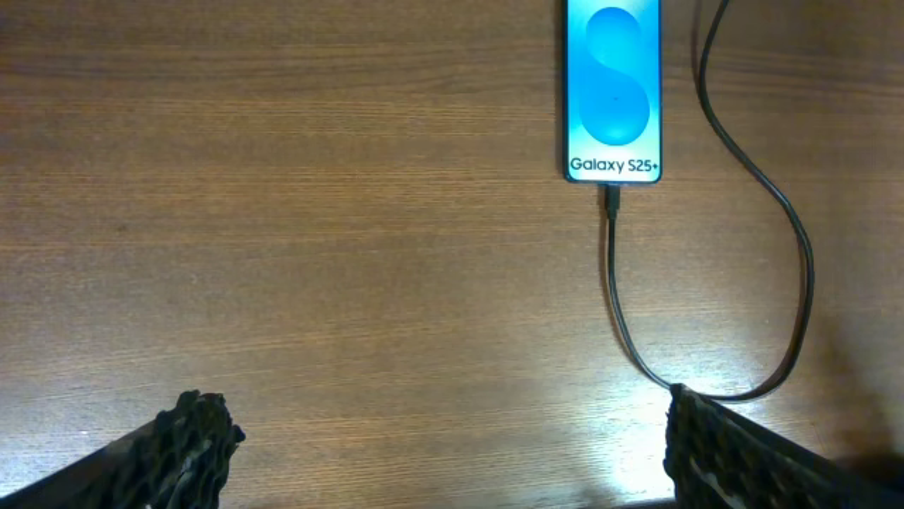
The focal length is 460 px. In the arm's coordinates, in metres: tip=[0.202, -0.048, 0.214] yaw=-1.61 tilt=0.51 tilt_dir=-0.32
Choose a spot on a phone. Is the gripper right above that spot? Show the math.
Phone: at (613, 27)
Where the gripper would land: (400, 315)
Error right in the picture: about 0.152 m
Error up in the picture: about 0.210 m
Picture right, in the arm's axes = (cos(yaw), sin(yaw)) = (cos(-1.61), sin(-1.61)) = (-0.039, -0.999)
Picture up, in the arm's axes = (-sin(yaw), cos(yaw)) = (0.999, -0.039)
Move = error right * picture right + error up * picture up = 0.152 * (-0.039, -0.999) + 0.210 * (0.999, -0.039) = (0.204, -0.160) m
New position = tip + move = (0.202, -0.048) + (0.204, -0.160) = (0.406, -0.208) m
Length of the move = sqrt(0.204^2 + (-0.160)^2) = 0.259 m
Lined up (within 0.02 m)? 0.259 >= 0.02, so no
